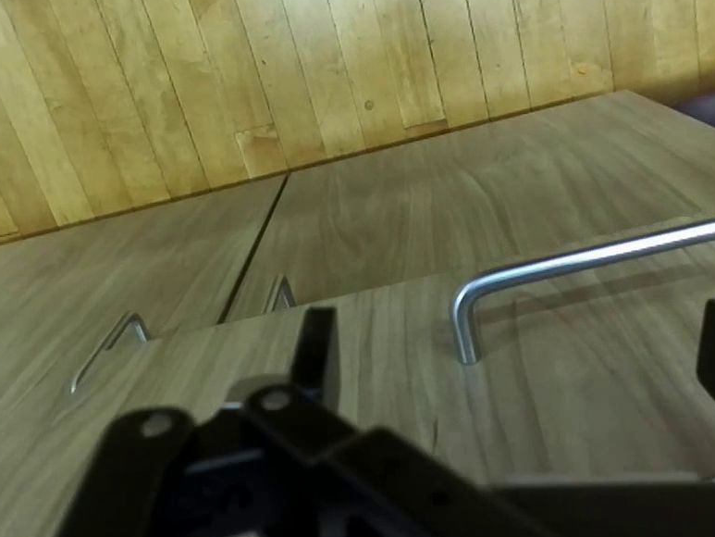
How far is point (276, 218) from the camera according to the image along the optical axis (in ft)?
2.261

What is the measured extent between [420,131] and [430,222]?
38.0 centimetres

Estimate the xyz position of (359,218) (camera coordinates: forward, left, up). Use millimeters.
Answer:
(620, -2, 46)

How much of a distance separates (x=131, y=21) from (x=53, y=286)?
1.233 ft

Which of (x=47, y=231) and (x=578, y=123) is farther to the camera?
(x=47, y=231)

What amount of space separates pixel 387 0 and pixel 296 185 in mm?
272

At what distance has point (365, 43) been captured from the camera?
0.871m

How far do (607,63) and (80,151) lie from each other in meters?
0.710

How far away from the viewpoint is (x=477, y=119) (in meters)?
0.910

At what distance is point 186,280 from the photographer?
591 mm

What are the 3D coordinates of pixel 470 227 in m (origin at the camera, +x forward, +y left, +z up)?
(0.538, -0.090, 0.033)

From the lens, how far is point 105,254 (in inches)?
28.35

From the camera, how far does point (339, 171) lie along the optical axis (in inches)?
31.27

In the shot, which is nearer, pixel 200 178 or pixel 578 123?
pixel 578 123

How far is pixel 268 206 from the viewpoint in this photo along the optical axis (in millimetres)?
732

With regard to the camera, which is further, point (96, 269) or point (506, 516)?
point (96, 269)

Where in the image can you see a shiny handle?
(613, 254)

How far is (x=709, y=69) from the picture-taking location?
88.1 centimetres
